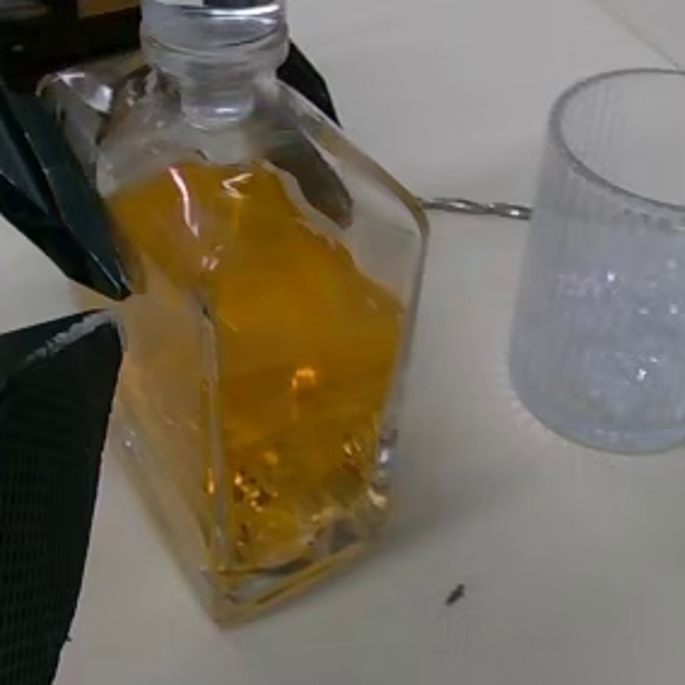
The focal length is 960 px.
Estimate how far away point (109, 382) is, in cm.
10.2
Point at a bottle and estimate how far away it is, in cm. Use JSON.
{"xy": [271, 249], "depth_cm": 18.2}
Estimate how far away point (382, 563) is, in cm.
25.4
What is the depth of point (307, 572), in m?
0.243
